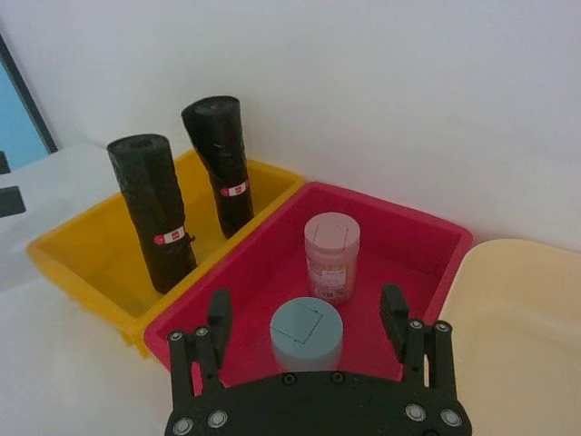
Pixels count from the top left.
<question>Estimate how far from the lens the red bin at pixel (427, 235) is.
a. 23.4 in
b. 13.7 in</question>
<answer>b</answer>
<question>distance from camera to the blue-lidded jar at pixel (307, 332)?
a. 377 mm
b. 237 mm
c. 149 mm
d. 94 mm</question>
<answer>b</answer>
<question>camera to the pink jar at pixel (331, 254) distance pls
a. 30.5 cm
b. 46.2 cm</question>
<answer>a</answer>
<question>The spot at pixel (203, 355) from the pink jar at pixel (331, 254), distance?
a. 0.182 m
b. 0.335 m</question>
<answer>a</answer>
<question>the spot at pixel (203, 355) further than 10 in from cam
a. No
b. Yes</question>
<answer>a</answer>
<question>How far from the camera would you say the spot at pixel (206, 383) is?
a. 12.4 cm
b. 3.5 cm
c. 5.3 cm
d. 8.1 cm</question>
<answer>a</answer>
